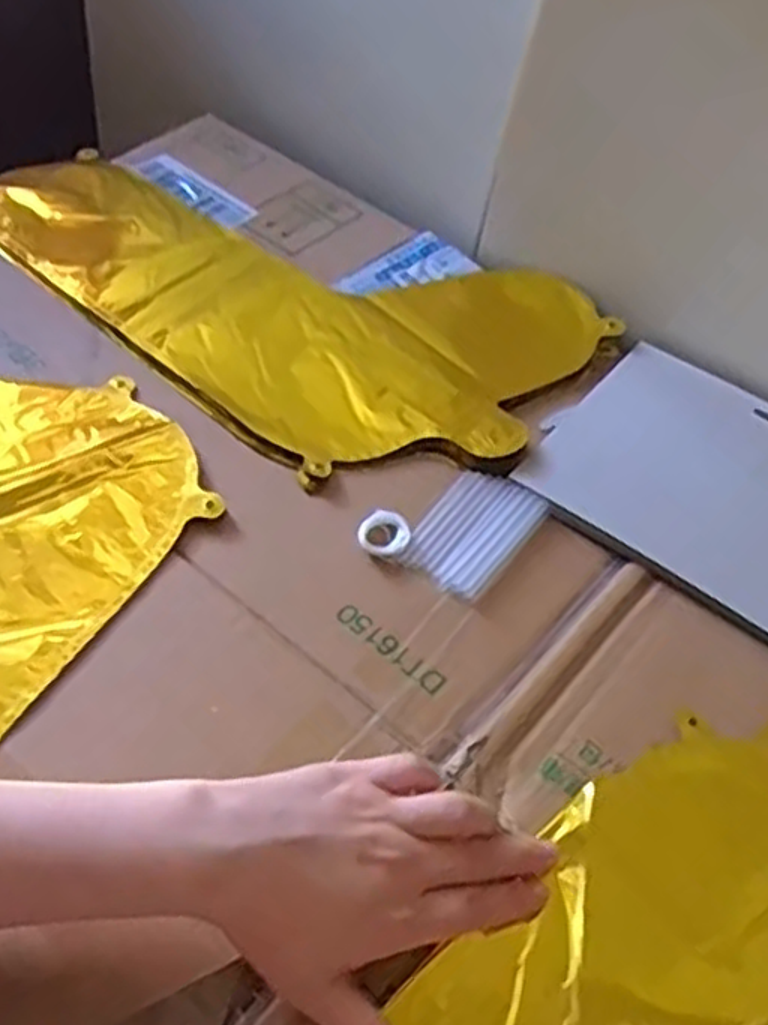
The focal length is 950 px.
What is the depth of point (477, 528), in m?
0.509
